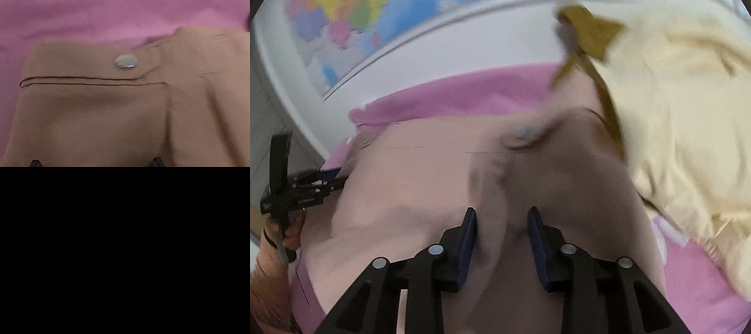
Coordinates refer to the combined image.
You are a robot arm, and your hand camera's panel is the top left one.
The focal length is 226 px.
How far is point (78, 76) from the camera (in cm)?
12.5
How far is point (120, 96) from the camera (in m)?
0.122
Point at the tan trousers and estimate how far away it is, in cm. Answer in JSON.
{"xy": [167, 148], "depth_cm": 10.9}
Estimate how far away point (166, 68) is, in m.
0.137
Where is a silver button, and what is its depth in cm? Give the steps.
Position in the image: (125, 62)
Opposite edges: (114, 61), (138, 61)
Apparent size = 138 - 114 = 24 px
True size ≈ 1.6 cm
Distance from the camera = focal length * true size / apparent size = 226 * 1.6 / 24 = 15.1 cm
